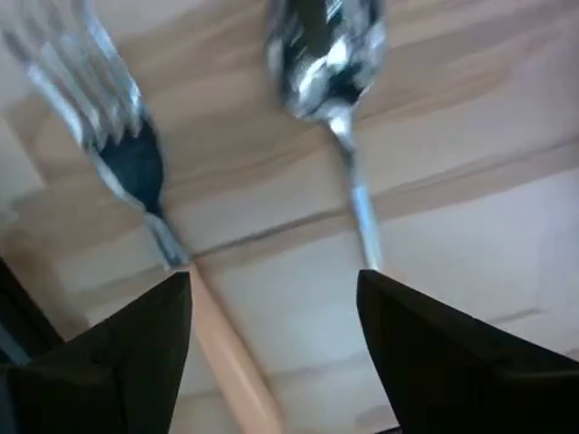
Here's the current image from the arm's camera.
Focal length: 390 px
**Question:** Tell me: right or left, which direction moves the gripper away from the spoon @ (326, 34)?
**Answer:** Left

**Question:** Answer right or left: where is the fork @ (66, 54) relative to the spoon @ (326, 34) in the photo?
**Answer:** Left

